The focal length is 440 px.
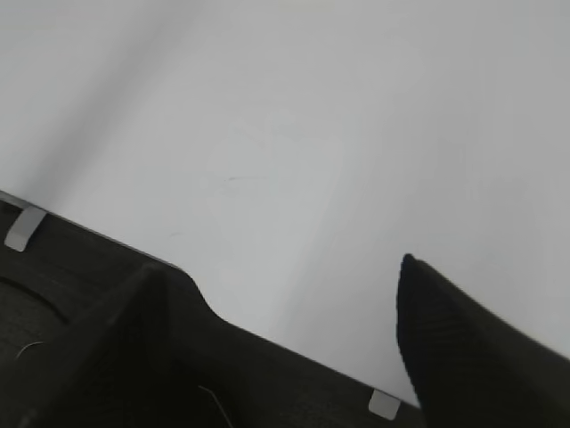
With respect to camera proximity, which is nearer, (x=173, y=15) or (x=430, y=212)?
(x=430, y=212)

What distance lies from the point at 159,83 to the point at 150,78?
0.040 ft

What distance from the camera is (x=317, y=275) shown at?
14.52 inches

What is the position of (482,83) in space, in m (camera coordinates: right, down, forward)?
(0.204, -0.119, 0.460)

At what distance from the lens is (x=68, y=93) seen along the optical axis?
0.451 meters

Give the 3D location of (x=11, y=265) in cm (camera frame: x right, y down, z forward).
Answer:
(-73.2, 17.9, 117.0)

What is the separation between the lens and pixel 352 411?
1.032 m

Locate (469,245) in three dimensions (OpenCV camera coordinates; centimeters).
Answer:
(15.8, 4.1, 38.1)

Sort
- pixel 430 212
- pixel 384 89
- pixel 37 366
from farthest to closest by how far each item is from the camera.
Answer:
pixel 384 89
pixel 430 212
pixel 37 366

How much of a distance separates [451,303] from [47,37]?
0.529 metres

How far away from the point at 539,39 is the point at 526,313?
30.8cm

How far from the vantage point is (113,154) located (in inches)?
16.53

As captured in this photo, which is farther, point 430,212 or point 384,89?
point 384,89

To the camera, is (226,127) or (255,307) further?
(226,127)

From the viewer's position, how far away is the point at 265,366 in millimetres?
1076

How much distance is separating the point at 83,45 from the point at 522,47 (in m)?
0.478

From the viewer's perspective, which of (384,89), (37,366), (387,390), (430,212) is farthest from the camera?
(384,89)

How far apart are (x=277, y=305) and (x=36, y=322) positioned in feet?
3.266

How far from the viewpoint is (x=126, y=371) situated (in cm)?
9.0

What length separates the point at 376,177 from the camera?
0.411m

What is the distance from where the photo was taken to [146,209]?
0.394 m

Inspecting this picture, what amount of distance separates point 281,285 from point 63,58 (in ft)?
1.116

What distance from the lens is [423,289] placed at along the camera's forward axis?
0.107 meters
